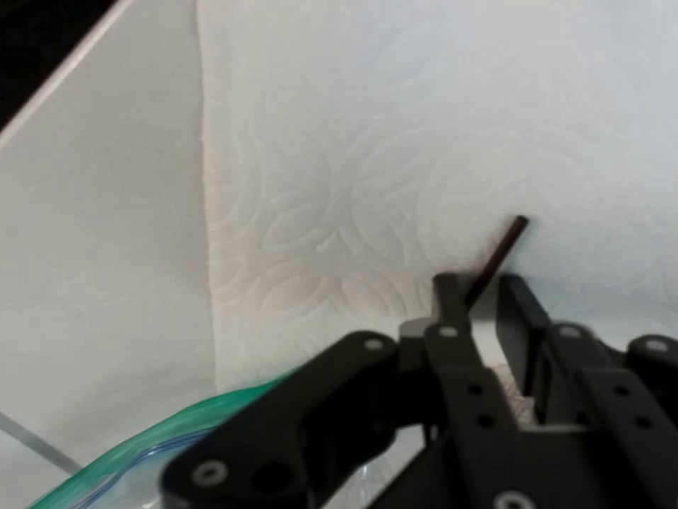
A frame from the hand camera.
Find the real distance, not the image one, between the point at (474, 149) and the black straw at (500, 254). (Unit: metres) 0.04 metres.
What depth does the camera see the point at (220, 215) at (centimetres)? 17 centimetres.
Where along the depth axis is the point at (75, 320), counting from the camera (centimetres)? 20 centimetres.
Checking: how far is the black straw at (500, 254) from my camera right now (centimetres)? 16 centimetres.
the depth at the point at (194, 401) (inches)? 9 inches.
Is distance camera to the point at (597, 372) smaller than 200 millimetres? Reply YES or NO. YES.
